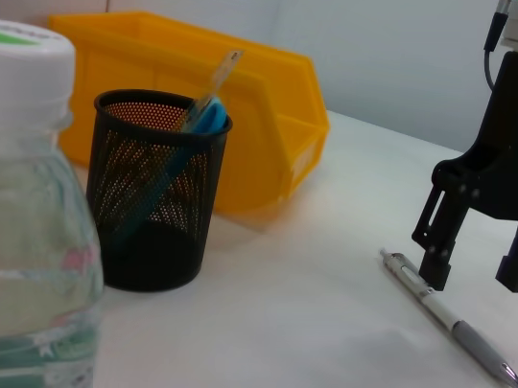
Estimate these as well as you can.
Is the pen holder near (x=139, y=150) down or up from the bottle near (x=35, y=254), going by the image?
Answer: Up.
Imagine the robot picked up the bottle near (x=35, y=254) and placed it at the pen holder near (x=139, y=150). Would it have moved the object closer to the camera or farther from the camera?
Answer: Farther.
Is the 1 inch finger gap too small to fit the pen holder near (x=139, y=150)?
Answer: Yes.
Going by the picture alone, is the bottle near (x=35, y=254) up or down from the yellow bin near (x=127, y=50)? One word.
Answer: Down.
Okay, so there's the bottle near (x=35, y=254). Is the yellow bin near (x=127, y=50) closer to the camera than that, or farther?
Answer: Farther.
